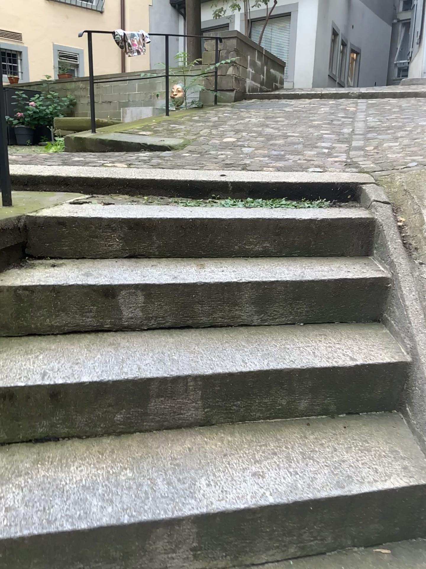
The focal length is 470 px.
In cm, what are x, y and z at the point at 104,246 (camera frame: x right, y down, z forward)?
(-43, -12, 187)

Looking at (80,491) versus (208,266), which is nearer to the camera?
(80,491)

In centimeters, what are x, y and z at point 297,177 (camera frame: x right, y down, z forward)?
(48, -56, 266)

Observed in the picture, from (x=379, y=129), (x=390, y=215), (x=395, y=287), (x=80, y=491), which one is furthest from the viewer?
(x=379, y=129)

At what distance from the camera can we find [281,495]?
1145mm

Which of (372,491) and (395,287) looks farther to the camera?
(395,287)

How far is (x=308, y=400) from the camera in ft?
4.81

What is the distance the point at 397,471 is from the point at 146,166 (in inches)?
82.2

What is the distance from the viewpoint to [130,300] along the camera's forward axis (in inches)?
63.7

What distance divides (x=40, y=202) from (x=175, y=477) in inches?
57.3

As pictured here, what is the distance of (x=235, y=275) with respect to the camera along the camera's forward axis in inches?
67.4

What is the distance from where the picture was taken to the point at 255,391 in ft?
4.66

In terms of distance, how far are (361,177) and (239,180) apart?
2.28 feet

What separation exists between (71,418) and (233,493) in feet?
1.65

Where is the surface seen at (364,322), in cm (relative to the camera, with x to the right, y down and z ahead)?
(57, 16, 177)

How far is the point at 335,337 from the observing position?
1.64 metres

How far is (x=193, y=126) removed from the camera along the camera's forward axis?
4.35 meters

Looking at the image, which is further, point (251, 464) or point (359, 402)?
point (359, 402)

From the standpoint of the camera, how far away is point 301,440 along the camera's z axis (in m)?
1.36

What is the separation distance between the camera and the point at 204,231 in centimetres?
194

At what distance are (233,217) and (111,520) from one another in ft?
4.06

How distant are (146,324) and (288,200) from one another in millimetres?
1043

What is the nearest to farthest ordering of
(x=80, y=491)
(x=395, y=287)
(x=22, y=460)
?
(x=80, y=491), (x=22, y=460), (x=395, y=287)
